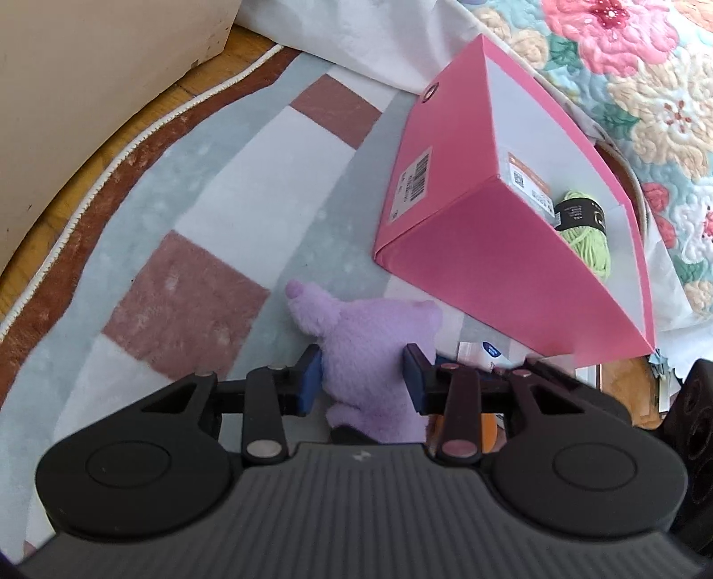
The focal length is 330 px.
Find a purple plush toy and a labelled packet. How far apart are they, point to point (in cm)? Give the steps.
Purple plush toy: pixel (374, 351), depth: about 14.3 cm
Labelled packet: pixel (527, 185), depth: about 30.7 cm
Difference in the image plane: about 21.1 cm
Depth difference = 30.7 - 14.3 = 16.4 cm
Total distance = sqrt(difference in the image plane^2 + depth difference^2) = sqrt(21.1^2 + 16.4^2) = 26.7 cm
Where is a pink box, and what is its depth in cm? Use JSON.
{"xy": [503, 249], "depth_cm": 16.8}
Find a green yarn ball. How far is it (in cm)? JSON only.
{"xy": [584, 235], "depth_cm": 28.6}
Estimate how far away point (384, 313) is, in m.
0.16
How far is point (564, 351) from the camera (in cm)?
26.8
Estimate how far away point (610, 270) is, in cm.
31.3
